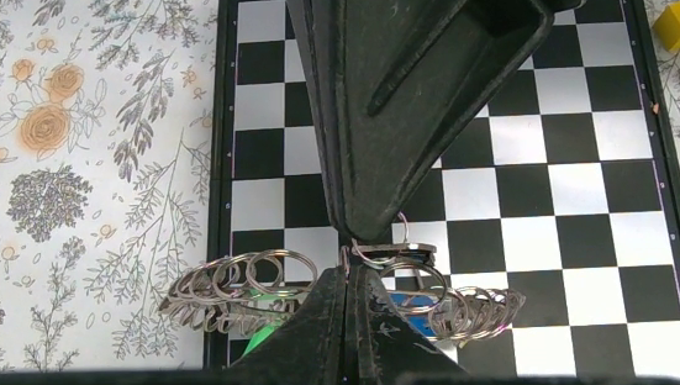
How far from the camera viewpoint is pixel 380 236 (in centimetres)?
14.8

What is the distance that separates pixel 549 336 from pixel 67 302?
32.4 cm

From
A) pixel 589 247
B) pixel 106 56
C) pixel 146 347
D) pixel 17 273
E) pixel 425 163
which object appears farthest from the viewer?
pixel 106 56

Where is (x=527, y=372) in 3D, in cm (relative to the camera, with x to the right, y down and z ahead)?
(11.4, 10.9, 31.3)

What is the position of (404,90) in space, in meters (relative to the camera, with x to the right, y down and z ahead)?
(0.017, -0.027, 0.142)

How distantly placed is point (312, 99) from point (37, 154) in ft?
1.12

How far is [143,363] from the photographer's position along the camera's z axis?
1.163 ft

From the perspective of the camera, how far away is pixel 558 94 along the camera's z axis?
36.7 cm

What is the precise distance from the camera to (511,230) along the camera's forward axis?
0.34 m

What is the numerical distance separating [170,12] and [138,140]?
4.39 inches

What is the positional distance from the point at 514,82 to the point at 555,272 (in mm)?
136

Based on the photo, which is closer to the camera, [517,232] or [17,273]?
[517,232]

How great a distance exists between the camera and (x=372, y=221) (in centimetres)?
14.5

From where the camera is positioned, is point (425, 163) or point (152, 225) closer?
point (425, 163)

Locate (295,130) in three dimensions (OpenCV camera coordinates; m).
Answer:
(-0.031, -0.043, 0.375)

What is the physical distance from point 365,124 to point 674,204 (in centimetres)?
29.0

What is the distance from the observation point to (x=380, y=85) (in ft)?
0.46

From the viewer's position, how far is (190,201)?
387 millimetres

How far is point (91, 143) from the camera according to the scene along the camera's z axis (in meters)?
0.41

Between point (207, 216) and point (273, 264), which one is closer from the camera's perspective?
point (273, 264)

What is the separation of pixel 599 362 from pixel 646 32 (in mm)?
236

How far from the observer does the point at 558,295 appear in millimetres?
325

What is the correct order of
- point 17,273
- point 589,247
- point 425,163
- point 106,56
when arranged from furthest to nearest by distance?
point 106,56
point 17,273
point 589,247
point 425,163
